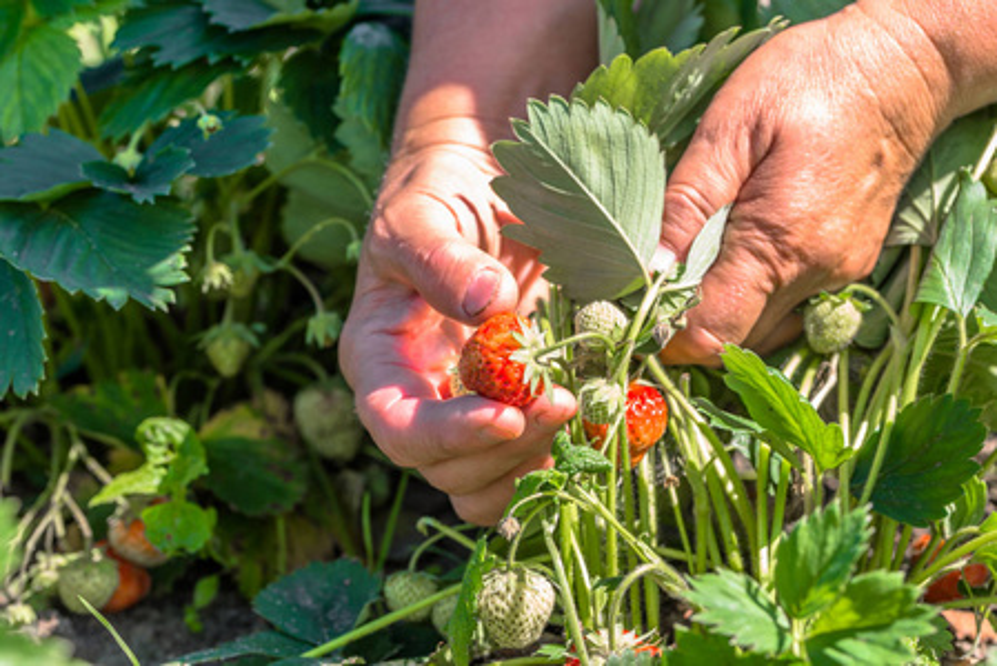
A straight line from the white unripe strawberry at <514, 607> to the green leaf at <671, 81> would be 18.1 centimetres long.
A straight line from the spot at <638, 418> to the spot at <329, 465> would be 27.8 centimetres long.
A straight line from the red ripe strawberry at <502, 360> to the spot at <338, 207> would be 29.3 centimetres long.
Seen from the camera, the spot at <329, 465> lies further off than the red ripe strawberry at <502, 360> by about 27.7 centimetres.
